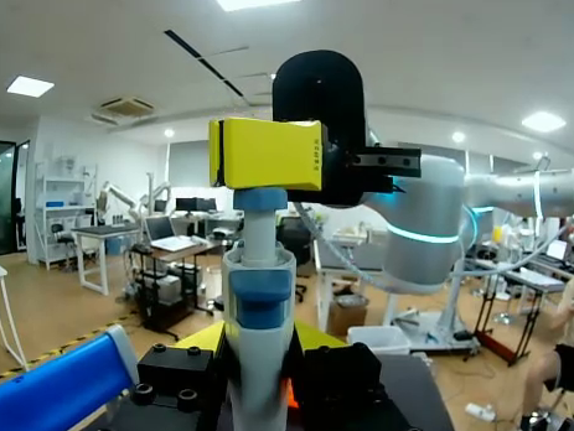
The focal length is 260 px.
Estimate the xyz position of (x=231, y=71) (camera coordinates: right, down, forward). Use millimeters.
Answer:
(-587, -1645, 2612)

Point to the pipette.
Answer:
(257, 374)

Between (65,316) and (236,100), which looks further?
(236,100)

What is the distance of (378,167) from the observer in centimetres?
14.4

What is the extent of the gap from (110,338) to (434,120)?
427.5cm

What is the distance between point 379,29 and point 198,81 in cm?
216.9

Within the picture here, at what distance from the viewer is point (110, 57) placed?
6.105 ft

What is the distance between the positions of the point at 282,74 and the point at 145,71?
3.08m

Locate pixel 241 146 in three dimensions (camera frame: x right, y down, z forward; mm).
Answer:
(-13, -20, 74)

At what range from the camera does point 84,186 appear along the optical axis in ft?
12.47

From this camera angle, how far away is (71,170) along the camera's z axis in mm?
3311

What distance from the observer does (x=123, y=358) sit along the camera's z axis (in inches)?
8.70

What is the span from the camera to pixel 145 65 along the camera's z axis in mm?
2198

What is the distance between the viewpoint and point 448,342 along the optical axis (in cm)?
177.4

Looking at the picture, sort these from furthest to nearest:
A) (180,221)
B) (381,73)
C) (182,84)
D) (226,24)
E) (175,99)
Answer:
(180,221), (175,99), (182,84), (381,73), (226,24)

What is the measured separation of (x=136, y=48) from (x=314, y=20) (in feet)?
5.41

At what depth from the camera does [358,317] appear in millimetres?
2177

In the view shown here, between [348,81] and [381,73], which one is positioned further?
[381,73]
